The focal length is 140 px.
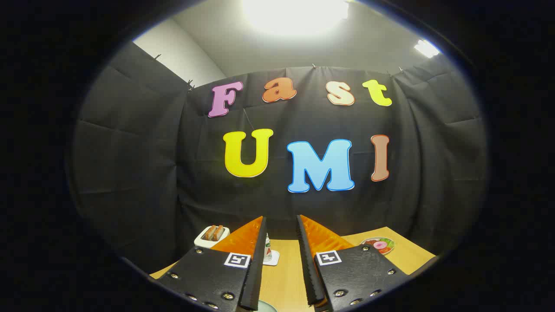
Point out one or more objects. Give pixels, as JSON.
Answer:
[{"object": "wooden table", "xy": [286, 277]}]

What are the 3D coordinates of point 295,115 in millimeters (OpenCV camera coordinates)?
(88, -327, 823)

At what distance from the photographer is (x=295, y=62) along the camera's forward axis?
1.485 meters

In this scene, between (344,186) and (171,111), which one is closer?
(344,186)

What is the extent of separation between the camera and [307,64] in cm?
149.7

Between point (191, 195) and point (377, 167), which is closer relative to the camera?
point (377, 167)

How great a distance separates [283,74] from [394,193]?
4.144 ft

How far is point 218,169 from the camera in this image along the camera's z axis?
2.736 ft

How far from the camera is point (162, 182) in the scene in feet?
2.345

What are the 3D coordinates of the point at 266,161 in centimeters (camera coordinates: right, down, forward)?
(-8.0, -0.2, 79.9)

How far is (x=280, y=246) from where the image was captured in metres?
0.653

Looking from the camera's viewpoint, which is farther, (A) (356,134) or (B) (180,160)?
(B) (180,160)

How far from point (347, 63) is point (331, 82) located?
3.742 ft

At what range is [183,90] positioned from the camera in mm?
914

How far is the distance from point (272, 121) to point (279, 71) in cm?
54.7

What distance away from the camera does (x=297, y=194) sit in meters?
0.758

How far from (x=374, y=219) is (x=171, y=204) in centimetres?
138.5

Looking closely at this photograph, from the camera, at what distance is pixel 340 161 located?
752mm
